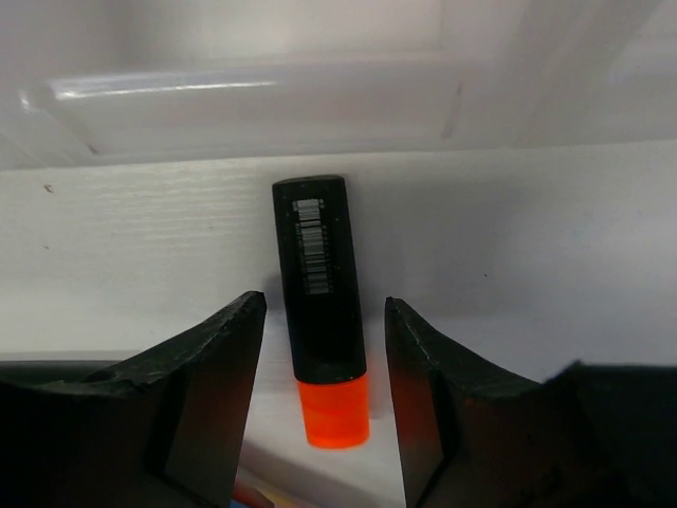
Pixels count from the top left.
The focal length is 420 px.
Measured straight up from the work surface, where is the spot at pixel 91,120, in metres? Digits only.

0.037

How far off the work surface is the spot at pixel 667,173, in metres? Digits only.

0.000

